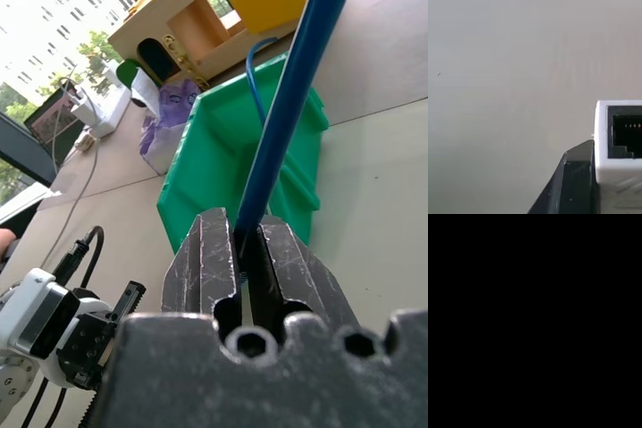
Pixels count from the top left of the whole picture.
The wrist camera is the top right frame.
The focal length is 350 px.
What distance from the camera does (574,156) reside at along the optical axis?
0.079 metres

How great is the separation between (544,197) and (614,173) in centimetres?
1.5

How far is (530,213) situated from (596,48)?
16.4 cm

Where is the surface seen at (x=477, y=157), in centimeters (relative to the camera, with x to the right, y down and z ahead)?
(-2.5, 2.3, 16.0)

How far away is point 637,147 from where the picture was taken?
7.7cm

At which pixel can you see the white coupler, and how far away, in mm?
[639, 159], 68 mm

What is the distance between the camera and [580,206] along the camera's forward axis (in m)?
0.064

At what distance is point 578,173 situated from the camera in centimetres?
7.2

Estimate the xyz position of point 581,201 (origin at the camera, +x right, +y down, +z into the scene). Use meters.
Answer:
(0.009, 0.018, 0.065)

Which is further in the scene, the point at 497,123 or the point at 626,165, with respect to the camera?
the point at 497,123

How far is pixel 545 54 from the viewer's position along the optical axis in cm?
21.1

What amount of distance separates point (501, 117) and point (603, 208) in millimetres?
105

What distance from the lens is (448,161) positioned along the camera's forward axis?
158 millimetres

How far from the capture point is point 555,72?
20.0 cm

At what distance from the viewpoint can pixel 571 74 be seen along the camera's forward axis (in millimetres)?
199
